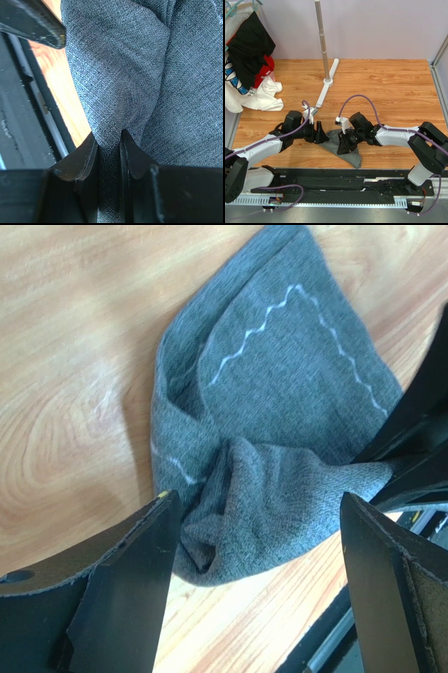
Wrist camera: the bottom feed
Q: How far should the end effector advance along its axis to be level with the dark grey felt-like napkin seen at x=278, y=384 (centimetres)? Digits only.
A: 8.9
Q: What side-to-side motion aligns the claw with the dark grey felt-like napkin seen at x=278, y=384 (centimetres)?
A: right: 0.9
